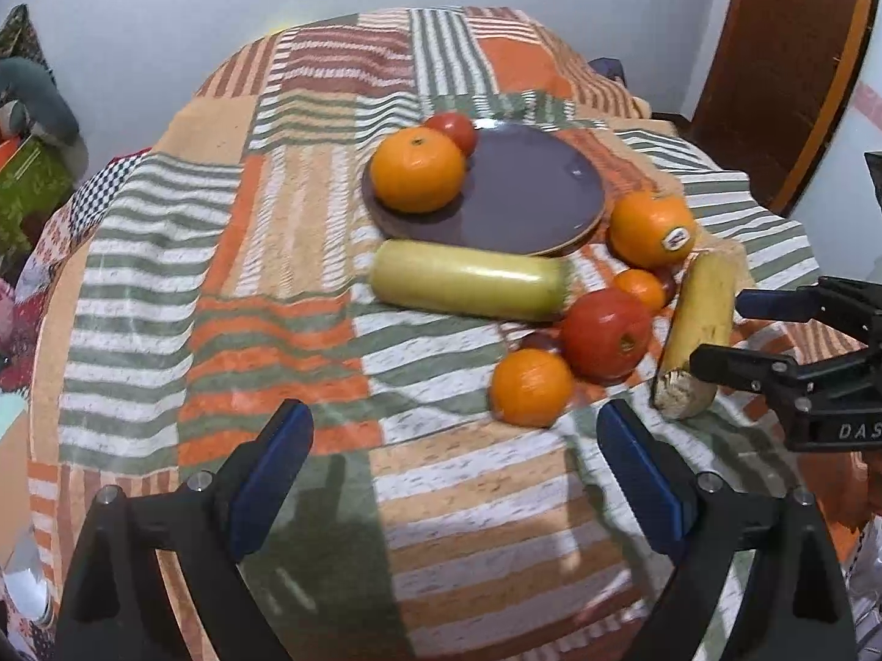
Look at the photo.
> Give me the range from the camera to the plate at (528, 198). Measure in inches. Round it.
11 inches
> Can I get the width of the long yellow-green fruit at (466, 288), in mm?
37 millimeters
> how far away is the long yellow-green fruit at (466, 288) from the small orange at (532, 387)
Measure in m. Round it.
0.07 meters
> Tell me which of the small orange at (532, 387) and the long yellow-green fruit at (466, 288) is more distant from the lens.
the long yellow-green fruit
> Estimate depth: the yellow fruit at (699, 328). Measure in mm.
169 millimeters
